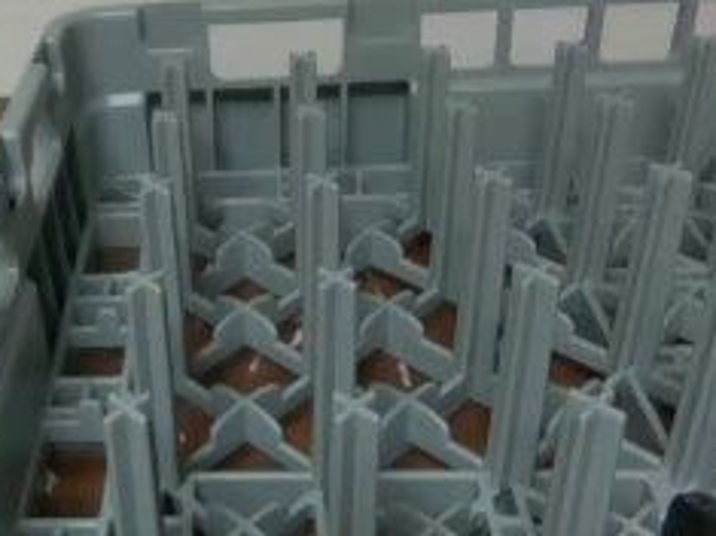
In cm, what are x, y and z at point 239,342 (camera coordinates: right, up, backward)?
(-4.6, -2.8, -38.0)

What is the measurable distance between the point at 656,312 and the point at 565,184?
0.371 feet

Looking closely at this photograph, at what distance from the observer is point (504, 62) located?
19.05 inches

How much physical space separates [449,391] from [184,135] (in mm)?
155

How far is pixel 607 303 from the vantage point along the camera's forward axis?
40.9cm

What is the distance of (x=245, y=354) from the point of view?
0.381 meters

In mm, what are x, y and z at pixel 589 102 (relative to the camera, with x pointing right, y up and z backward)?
(102, 77, -483)

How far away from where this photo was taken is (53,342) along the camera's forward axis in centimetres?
36.3

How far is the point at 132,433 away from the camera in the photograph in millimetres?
228

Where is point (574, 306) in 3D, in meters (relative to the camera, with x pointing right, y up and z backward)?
(0.081, -0.014, -0.412)

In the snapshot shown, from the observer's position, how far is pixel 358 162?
48.7cm

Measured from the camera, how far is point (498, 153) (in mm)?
492

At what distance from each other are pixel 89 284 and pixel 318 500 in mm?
147

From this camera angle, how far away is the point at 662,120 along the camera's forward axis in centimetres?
49.0

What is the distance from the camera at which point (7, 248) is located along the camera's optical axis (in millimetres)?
314

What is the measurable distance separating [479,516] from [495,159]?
22.2 cm

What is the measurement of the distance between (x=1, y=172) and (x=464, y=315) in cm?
16.8

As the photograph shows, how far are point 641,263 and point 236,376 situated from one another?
0.144 meters
